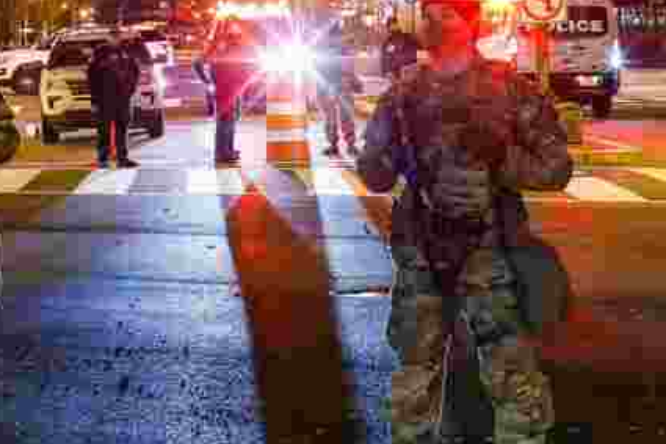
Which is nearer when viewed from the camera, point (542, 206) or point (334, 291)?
point (334, 291)

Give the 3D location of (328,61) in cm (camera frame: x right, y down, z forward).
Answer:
(-6, -203, 2775)

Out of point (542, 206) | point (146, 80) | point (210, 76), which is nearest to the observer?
point (542, 206)

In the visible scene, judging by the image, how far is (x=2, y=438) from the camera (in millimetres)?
9007

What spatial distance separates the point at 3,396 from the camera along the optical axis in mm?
10051

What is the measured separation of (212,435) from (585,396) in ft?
6.29

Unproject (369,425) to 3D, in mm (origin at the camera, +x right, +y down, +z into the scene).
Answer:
(149, 854, 9268)

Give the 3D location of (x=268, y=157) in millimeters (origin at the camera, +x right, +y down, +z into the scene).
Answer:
(-766, -766, 26080)

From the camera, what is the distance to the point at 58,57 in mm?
32684

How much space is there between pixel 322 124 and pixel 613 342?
25.3 m

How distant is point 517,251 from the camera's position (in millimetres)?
7277

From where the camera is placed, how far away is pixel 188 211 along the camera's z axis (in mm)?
19668

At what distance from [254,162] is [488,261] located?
19209 millimetres

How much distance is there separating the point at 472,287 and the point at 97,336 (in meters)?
4.99

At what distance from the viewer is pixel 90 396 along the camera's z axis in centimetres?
1002

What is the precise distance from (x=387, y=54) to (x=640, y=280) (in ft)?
81.0

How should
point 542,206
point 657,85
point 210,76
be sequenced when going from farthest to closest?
1. point 657,85
2. point 210,76
3. point 542,206

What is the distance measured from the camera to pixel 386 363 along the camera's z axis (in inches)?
432

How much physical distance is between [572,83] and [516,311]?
29822 millimetres

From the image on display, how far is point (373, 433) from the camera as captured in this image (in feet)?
29.8

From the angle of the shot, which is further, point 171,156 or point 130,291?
point 171,156

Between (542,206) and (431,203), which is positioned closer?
(431,203)

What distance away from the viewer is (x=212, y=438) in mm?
8985
